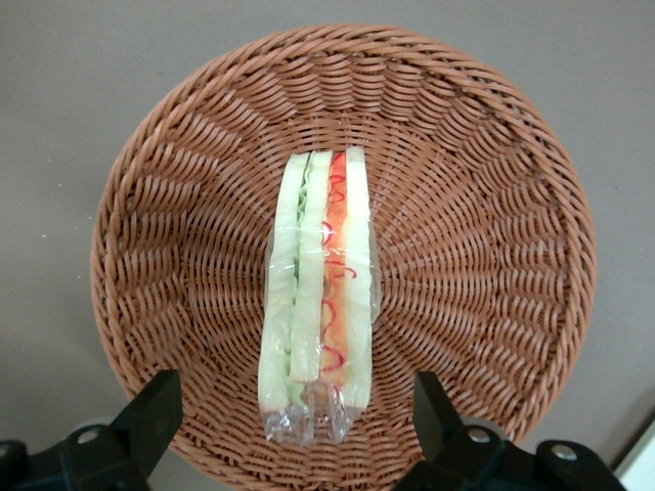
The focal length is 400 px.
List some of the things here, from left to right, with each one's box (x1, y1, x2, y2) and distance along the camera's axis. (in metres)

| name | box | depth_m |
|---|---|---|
| brown wicker basket | [91, 26, 596, 490] | 0.266 |
| wrapped sandwich | [258, 147, 379, 444] | 0.161 |

